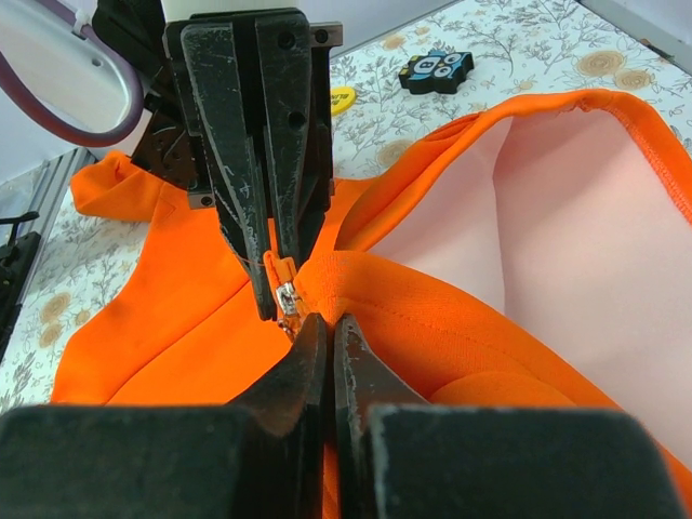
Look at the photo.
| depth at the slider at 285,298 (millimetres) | 164 |
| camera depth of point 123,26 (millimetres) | 262 |
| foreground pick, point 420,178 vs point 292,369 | point 292,369 |
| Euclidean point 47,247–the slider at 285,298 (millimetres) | 565 |
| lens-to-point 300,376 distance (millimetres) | 91 |
